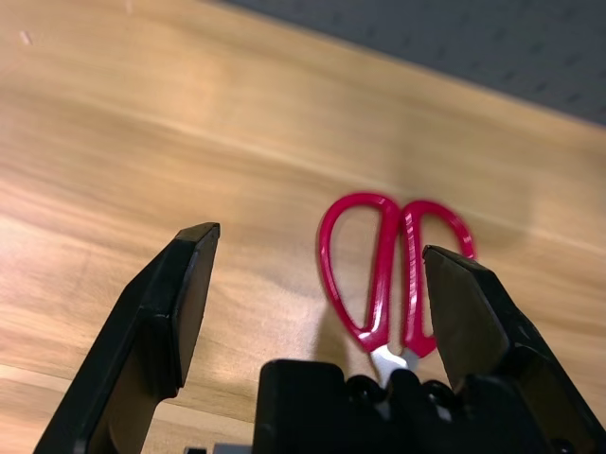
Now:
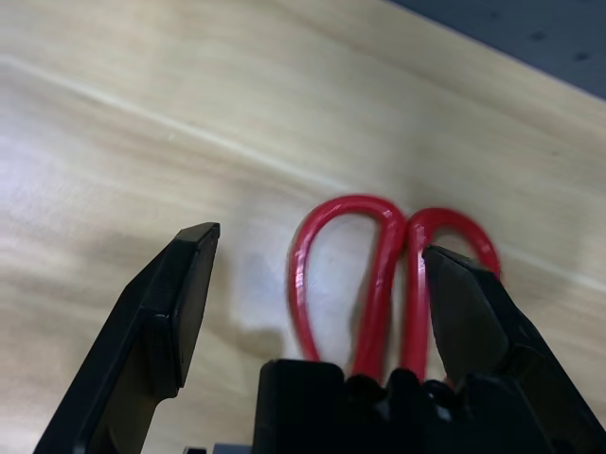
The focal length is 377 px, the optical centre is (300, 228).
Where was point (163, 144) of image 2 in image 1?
[220, 156]
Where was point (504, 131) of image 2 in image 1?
[466, 135]
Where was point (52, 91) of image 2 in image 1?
[141, 125]
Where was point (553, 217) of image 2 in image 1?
[510, 192]
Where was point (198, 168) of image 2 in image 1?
[247, 171]
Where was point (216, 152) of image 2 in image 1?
[259, 160]
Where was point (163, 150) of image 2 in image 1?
[221, 161]
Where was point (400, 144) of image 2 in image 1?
[390, 148]
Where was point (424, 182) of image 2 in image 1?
[411, 173]
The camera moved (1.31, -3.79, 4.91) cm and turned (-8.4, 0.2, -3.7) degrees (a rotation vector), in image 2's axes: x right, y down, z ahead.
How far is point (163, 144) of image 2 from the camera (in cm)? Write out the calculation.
Match in image 1: (220, 156)
Lens distortion: small
Without the rotation = (220, 156) rotated by (8.4, -0.2, 3.7) degrees = (222, 91)
Parallax in x = 222 - 163 = 59 px
Pixels from centre = 222 - 300 = -78 px
Depth = (focal length * move right - pixels from centre * move ahead) / parallax = (377 * 1.31 - (-78) * 4.91) / 59 = (493.87 - (-382.98)) / 59 = 876.85 / 59 = 14.9 cm
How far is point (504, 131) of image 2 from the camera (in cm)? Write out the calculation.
Match in image 1: (466, 135)
Lens distortion: small
Without the rotation = (466, 135) rotated by (8.4, -0.2, 3.7) degrees = (480, 86)
Parallax in y = 86 - 131 = -45 px
Pixels from centre = 86 - 228 = -142 px
Depth = (focal length * move down - pixels from centre * move ahead) / parallax = (377 * (-3.79) - (-142) * 4.91) / (-45) = (-1428.83 - (-697.22)) / (-45) = -731.61 / (-45) = 16.3 cm
